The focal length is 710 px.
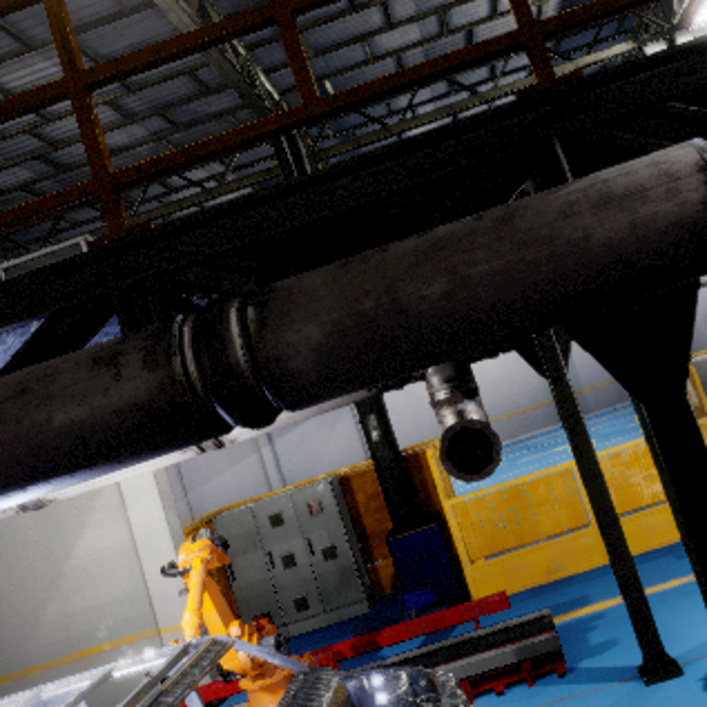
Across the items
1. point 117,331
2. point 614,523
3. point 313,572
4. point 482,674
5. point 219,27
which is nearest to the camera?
point 219,27

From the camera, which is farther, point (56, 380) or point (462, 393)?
point (462, 393)

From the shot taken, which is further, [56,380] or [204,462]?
[204,462]

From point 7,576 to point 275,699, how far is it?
554 cm

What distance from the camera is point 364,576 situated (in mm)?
12228

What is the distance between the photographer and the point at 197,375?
103 inches

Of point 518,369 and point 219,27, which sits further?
point 518,369

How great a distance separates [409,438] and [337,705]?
23.3 meters

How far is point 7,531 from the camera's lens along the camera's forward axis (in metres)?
11.4

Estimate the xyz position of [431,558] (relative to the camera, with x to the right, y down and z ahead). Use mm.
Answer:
(1195, 2959, 10580)

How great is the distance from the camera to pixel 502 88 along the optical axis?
13.3 meters

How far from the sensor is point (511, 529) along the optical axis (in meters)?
10.2

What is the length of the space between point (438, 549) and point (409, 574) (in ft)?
1.83

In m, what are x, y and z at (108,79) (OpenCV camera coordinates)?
(-1.10, -1.25, 3.28)

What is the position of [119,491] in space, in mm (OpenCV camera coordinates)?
(-3342, 1970, 10965)

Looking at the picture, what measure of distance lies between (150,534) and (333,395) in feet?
29.1

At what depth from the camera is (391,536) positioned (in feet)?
35.2

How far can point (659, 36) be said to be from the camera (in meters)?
12.8

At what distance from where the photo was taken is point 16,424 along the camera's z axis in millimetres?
2712

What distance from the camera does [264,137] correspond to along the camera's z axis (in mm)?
3150

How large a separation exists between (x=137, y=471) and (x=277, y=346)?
5.69 metres

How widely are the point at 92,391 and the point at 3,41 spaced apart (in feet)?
29.3

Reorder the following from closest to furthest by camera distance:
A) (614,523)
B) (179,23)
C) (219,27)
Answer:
(219,27) < (614,523) < (179,23)
